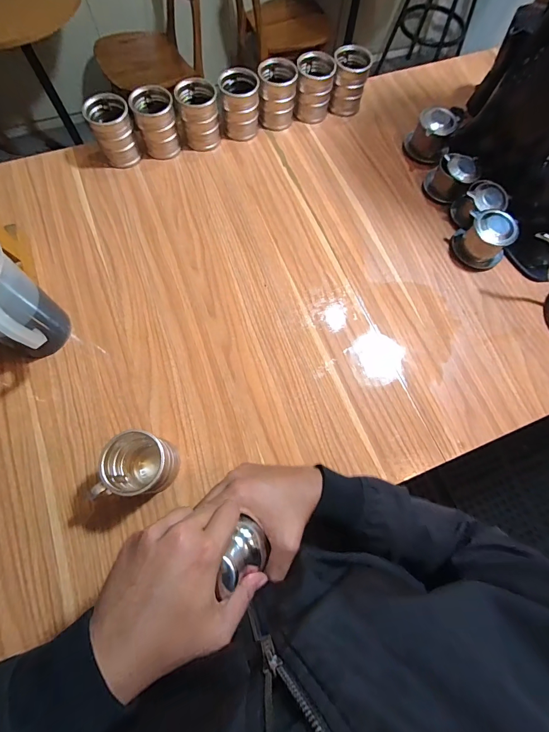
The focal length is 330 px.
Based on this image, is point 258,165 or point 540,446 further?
point 540,446

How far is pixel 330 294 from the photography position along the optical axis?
1.872ft

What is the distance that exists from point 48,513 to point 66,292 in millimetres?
344

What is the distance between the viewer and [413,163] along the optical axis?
2.244 ft

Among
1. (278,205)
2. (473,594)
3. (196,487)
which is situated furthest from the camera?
(278,205)

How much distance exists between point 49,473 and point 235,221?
51.0 centimetres

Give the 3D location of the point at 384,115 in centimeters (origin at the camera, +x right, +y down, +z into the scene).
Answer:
(24.2, -55.4, 72.7)

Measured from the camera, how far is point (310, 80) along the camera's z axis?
0.642 metres

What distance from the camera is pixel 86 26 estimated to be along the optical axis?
66.34 inches

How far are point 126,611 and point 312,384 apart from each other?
362mm

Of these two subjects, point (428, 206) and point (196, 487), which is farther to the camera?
point (428, 206)

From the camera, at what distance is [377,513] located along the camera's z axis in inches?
14.32

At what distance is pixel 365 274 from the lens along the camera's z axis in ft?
1.928

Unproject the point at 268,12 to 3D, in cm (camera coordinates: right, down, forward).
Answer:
(-3.4, -207.3, 192.9)

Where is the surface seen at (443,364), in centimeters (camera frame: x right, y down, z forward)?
(28.0, -0.3, 54.3)

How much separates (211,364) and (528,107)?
28.13 inches

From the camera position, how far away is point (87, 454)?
47.2 cm

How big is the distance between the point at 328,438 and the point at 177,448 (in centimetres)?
22.4

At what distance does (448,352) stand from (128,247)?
58.3 centimetres

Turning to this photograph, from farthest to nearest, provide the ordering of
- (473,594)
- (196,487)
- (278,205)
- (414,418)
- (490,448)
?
(490,448) → (278,205) → (414,418) → (196,487) → (473,594)

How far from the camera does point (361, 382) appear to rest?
52.4 centimetres

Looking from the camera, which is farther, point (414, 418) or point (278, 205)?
point (278, 205)

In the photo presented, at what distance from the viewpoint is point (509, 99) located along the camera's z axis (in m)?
0.593
